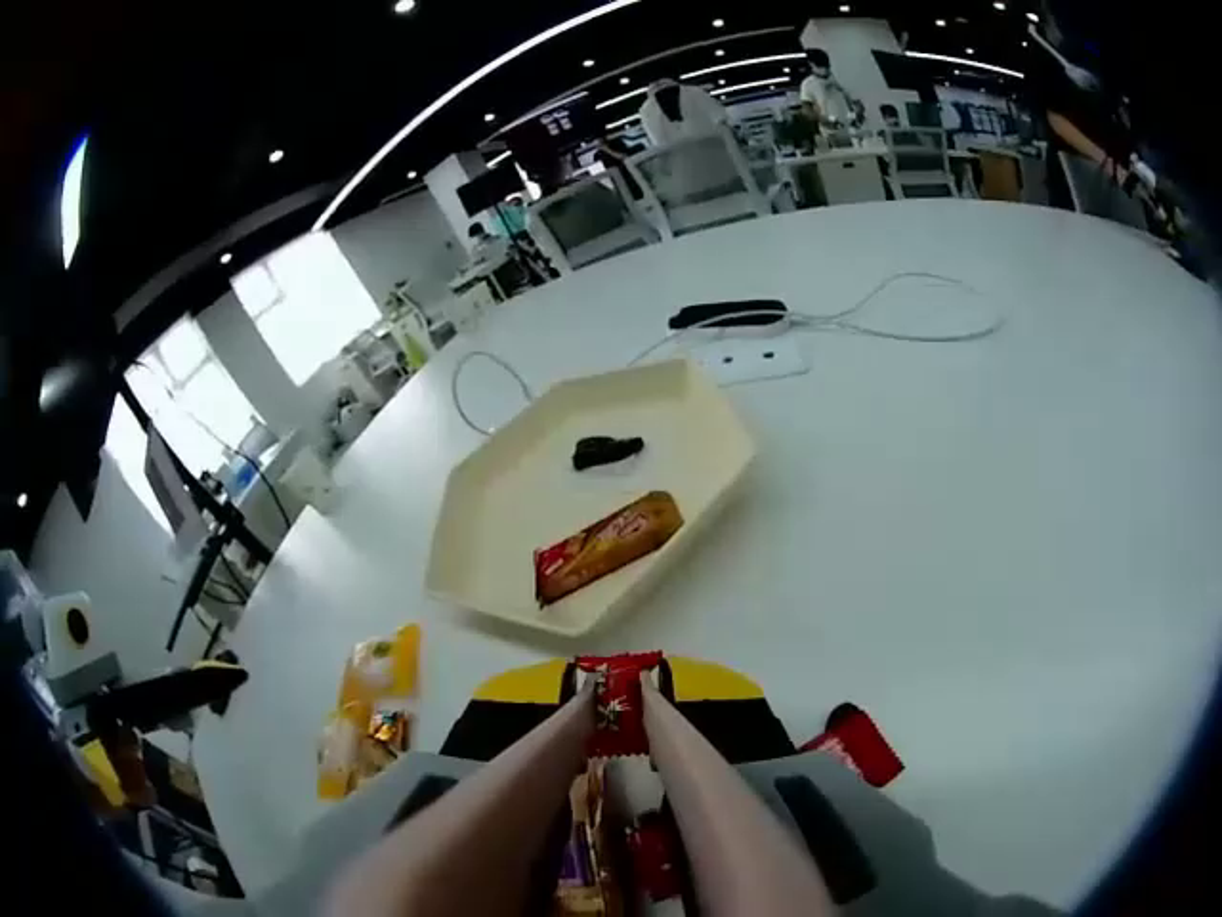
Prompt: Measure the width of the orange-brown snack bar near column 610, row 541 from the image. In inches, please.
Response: about 1.0 inches

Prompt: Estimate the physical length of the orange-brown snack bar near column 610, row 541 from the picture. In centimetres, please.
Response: about 8.2 centimetres

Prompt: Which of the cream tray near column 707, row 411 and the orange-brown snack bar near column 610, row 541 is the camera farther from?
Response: the cream tray

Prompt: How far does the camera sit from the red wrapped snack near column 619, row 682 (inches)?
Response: about 3.9 inches

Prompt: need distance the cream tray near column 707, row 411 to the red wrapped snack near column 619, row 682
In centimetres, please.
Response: about 17.1 centimetres

